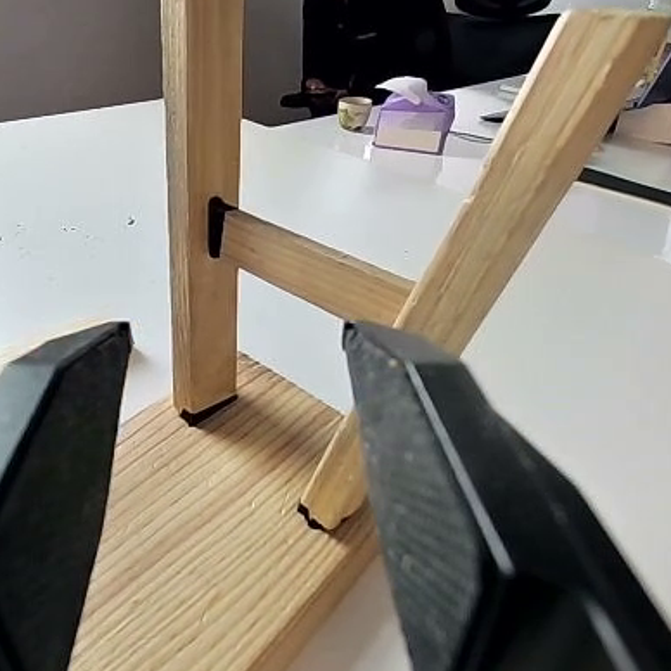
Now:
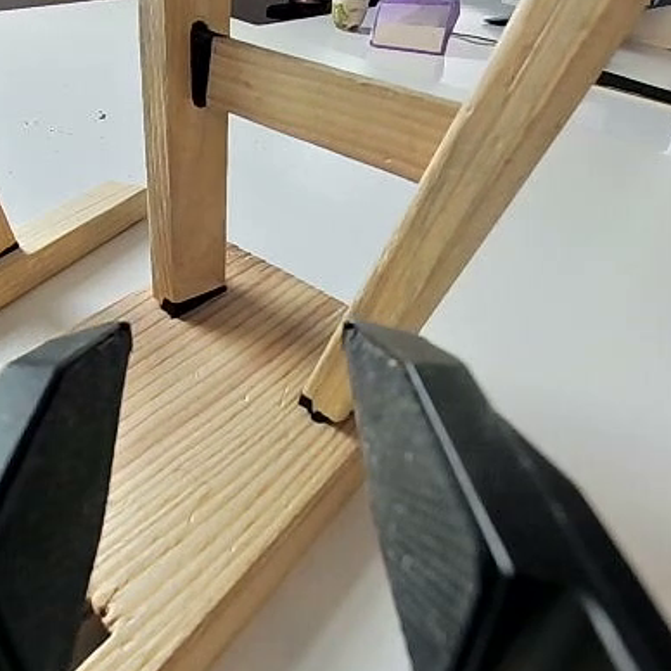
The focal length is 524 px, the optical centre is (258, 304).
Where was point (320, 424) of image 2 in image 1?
[316, 530]
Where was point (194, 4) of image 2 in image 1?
[211, 180]
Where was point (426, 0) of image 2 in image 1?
[422, 108]
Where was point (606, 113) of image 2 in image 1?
[597, 214]
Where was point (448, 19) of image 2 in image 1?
[444, 124]
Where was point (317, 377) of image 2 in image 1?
[314, 486]
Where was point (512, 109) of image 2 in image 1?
[448, 298]
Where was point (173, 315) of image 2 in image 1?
[191, 423]
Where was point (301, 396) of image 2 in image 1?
[300, 505]
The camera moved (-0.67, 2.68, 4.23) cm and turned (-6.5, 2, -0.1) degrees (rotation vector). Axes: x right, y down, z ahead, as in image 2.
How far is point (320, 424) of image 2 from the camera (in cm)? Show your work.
Match in image 1: (316, 530)
Lens distortion: small
With the camera's turn undone = (316, 530) rotated by (6.5, -2, 0.1) degrees = (295, 462)
Disparity in y = 462 - 424 = 38 px
Pixels from centre = 462 - 304 = 158 px
Depth = (focal length * move down - pixels from centre * move ahead) / disparity = (524 * 2.68 - 158 * 4.23) / 38 = (1404.32 - 668.34) / 38 = 735.98 / 38 = 19.4 cm
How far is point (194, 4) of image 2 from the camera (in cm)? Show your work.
Match in image 1: (211, 180)
Lens distortion: small
With the camera's turn undone = (211, 180) rotated by (6.5, -2, 0.1) degrees = (191, 114)
Disparity in y = 114 - 4 = 110 px
Pixels from centre = 114 - 304 = -190 px
Depth = (focal length * move down - pixels from centre * move ahead) / disparity = (524 * 2.68 - (-190) * 4.23) / 110 = (1404.32 - (-803.7)) / 110 = 2208.02 / 110 = 20.1 cm
